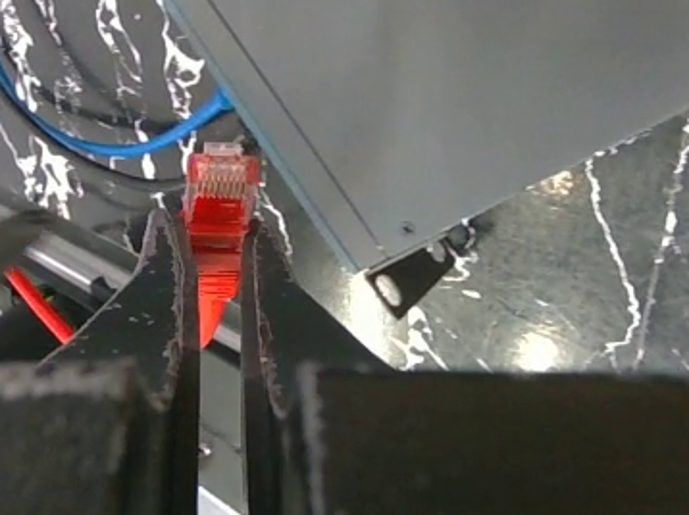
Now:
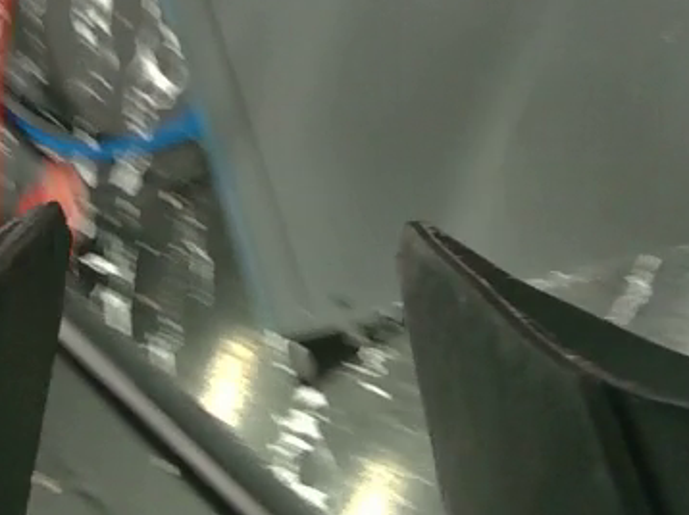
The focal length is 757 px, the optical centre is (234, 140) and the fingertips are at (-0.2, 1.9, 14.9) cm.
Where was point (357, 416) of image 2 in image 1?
[460, 321]
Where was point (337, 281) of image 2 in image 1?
[396, 210]
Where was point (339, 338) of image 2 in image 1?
[424, 256]
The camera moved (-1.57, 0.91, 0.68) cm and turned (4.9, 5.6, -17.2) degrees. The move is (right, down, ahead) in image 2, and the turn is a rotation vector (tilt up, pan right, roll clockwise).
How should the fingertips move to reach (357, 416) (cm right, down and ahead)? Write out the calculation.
In image 1: (460, 321)
Lens distortion: small
Without the rotation = (460, 321) rotated by (-4.9, -5.6, 17.2) degrees = (314, 435)
Shift in x = 314 − 357 = -43 px
Pixels from centre = 314 − 234 = 80 px
Depth = (focal length × move right − pixels from centre × move ahead) ÷ shift = (757 × (-1.57) − 80 × 0.68) ÷ (-43) = (-1188.49 − 54.4) ÷ (-43) = -1242.89 ÷ (-43) = 28.9 cm
Right of the camera = (x − centre x) × depth ÷ focal length = (357 − 234) × 28.9 ÷ 757 = 4.7 cm
Down from the camera = (y − centre y) × depth ÷ focal length = (416 − 140) × 28.9 ÷ 757 = 10.5 cm
Offset = (right, down, depth) − fingertips = (4.7, 10.5, 28.9) − (-0.2, 1.9, 14.9) = (4.9, 8.6, 14.0) cm
Between the fingers? no
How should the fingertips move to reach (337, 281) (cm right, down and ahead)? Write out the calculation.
In image 1: (396, 210)
Lens distortion: small
Without the rotation = (396, 210) rotated by (-4.9, -5.6, 17.2) degrees = (285, 308)
Shift in x = 285 − 337 = -52 px
Pixels from centre = 285 − 234 = 51 px
Depth = (focal length × move right − pixels from centre × move ahead) ÷ shift = (757 × (-1.57) − 51 × 0.68) ÷ (-52) = (-1188.49 − 34.68) ÷ (-52) = -1223.17 ÷ (-52) = 23.5 cm
Right of the camera = (x − centre x) × depth ÷ focal length = (337 − 234) × 23.5 ÷ 757 = 3.2 cm
Down from the camera = (y − centre y) × depth ÷ focal length = (281 − 140) × 23.5 ÷ 757 = 4.4 cm
Offset = (right, down, depth) − fingertips = (3.2, 4.4, 23.5) − (-0.2, 1.9, 14.9) = (3.4, 2.5, 8.6) cm
Between the fingers? no
